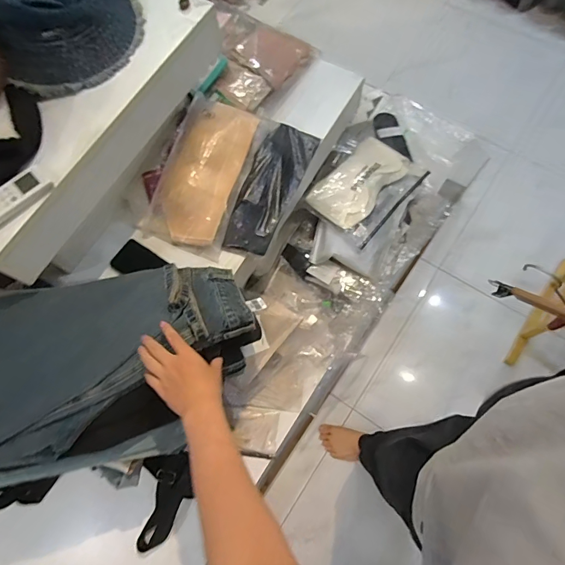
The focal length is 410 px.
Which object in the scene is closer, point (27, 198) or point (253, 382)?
point (27, 198)

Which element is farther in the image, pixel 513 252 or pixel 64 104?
pixel 513 252

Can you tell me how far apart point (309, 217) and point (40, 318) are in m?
0.69

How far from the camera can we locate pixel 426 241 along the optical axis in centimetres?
119.2

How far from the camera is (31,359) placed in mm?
663

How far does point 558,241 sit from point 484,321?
0.43m

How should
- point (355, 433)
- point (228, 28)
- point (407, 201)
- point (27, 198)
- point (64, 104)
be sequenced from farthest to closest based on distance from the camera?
point (355, 433)
point (407, 201)
point (228, 28)
point (64, 104)
point (27, 198)

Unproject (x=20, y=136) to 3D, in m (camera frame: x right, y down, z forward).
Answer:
(-0.400, -0.223, 0.624)

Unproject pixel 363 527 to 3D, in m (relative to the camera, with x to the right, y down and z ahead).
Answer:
(0.256, 0.778, 1.298)

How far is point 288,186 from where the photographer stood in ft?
3.04

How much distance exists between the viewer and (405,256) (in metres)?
1.17

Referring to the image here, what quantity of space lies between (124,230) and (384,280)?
692mm

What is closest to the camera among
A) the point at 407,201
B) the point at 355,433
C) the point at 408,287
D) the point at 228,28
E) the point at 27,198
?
the point at 27,198

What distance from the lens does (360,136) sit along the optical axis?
1.32 meters

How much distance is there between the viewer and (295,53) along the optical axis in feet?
3.31

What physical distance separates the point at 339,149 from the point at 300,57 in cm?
26.6

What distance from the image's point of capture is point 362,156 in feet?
3.62

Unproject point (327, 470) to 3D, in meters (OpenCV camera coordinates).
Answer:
(0.144, 0.611, 1.326)

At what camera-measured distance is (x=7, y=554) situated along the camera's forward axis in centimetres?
101.9

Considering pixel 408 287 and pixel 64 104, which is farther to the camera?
pixel 408 287

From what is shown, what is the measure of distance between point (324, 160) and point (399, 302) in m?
0.61

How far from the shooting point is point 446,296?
4.809ft

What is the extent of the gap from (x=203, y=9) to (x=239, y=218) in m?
0.39
